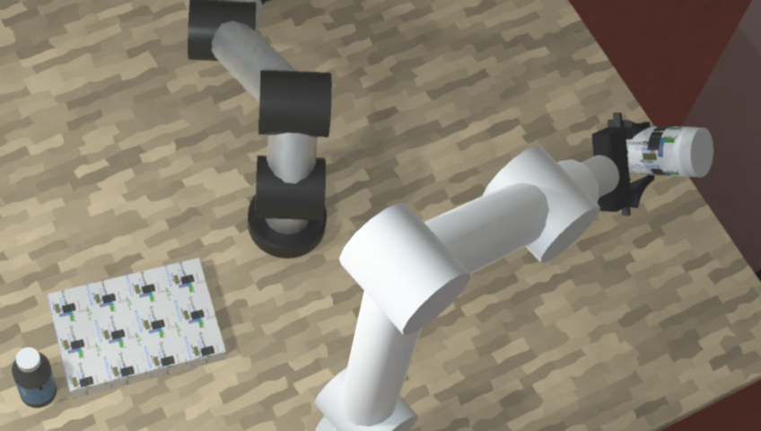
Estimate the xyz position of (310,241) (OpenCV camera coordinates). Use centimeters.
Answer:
(-10.3, 3.7, 207.1)

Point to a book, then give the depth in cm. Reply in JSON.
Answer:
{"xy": [135, 328], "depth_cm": 198.6}

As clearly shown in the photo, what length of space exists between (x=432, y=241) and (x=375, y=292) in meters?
0.07

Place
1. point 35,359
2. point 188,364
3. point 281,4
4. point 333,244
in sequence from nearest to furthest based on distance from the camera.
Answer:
1. point 35,359
2. point 188,364
3. point 333,244
4. point 281,4

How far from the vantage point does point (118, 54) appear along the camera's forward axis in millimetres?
2224

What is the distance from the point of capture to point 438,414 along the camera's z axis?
2.01 meters

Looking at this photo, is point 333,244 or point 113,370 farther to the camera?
point 333,244

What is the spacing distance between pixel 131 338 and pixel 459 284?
706 mm

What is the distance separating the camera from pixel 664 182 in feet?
7.28

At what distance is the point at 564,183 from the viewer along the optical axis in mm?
1584

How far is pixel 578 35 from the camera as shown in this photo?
233.0 centimetres

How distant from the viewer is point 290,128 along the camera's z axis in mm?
1920

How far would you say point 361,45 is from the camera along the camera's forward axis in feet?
7.47

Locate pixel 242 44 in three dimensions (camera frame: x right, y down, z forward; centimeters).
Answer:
(-19.3, -24.0, 199.4)

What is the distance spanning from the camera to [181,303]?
200.9 cm

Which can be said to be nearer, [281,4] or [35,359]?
[35,359]

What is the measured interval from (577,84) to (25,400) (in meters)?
0.99

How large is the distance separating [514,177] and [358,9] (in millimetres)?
805
